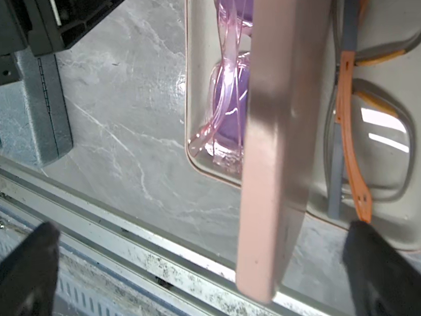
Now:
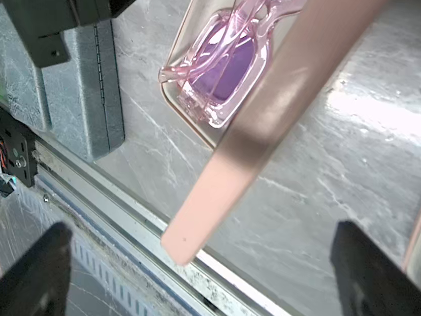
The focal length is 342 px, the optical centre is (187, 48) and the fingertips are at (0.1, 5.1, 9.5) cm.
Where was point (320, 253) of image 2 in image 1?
[241, 205]
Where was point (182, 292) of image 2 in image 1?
[138, 279]
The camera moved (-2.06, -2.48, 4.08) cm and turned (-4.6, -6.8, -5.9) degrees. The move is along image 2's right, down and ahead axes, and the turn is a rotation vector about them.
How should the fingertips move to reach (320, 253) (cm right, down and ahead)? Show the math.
Match in image 1: (241, 205)
Lens distortion: small
Without the rotation = (241, 205) rotated by (4.6, 6.8, 5.9) degrees = (266, 183)
Shift in y = 183 - 253 = -70 px
Pixels from centre = 183 - 48 = 135 px
Depth = (focal length × move down - pixels from centre × move ahead) / shift = (342 × (-2.48) - 135 × 4.08) / (-70) = (-848.16 - 550.8) / (-70) = -1398.96 / (-70) = 20.0 cm
Right of the camera ≈ 7.7 cm
Down from the camera ≈ 11.2 cm
From the fingertips = (right, down, depth) - fingertips = (7.7, 11.2, 20.0) - (0.1, 5.1, 9.5) = (7.6, 6.1, 10.5) cm
If I closed now, would that point be between the fingertips? no
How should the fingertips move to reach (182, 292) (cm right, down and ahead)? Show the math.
Match in image 1: (138, 279)
Lens distortion: small
Without the rotation = (138, 279) rotated by (4.6, 6.8, 5.9) degrees = (160, 235)
Shift in y = 235 - 292 = -57 px
Pixels from centre = 235 - 48 = 187 px
Depth = (focal length × move down - pixels from centre × move ahead) / shift = (342 × (-2.48) - 187 × 4.08) / (-57) = (-848.16 - 762.96) / (-57) = -1611.12 / (-57) = 28.3 cm
Right of the camera ≈ -0.5 cm
Down from the camera ≈ 19.0 cm
From the fingertips = (right, down, depth) - fingertips = (-0.5, 19.0, 28.3) - (0.1, 5.1, 9.5) = (-0.6, 13.9, 18.8) cm
If I closed now, would that point be between the fingertips? no
